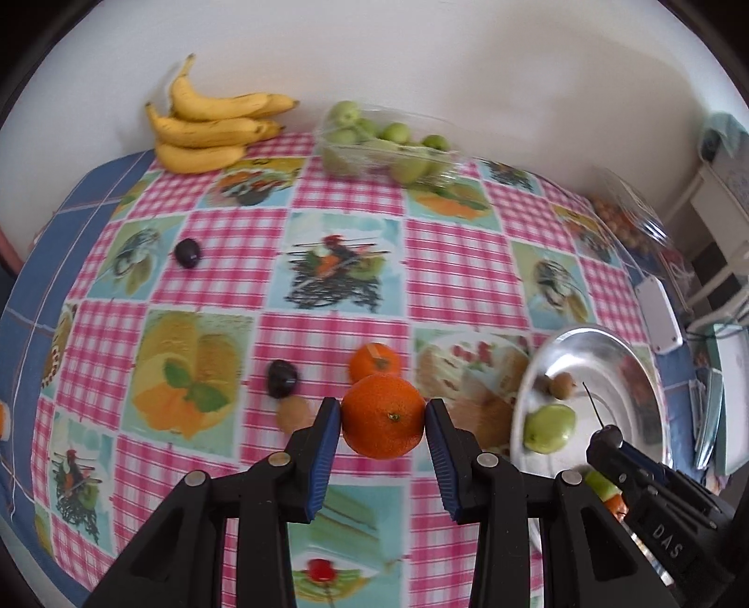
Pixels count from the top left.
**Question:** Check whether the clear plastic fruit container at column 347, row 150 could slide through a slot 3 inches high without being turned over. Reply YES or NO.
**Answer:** YES

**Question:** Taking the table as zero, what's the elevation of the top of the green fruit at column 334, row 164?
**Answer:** It reaches 1.6 inches.

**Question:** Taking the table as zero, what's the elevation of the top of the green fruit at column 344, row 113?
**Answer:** Its top is 2.7 inches up.

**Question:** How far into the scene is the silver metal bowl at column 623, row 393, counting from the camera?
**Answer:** I'd say 9.2 inches.

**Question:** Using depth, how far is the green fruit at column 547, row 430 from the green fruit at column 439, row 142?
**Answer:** Around 14.3 inches, point to point.

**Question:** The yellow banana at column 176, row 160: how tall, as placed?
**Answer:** Its top is 1.6 inches up.

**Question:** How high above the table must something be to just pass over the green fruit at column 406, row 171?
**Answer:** It reaches 1.8 inches.

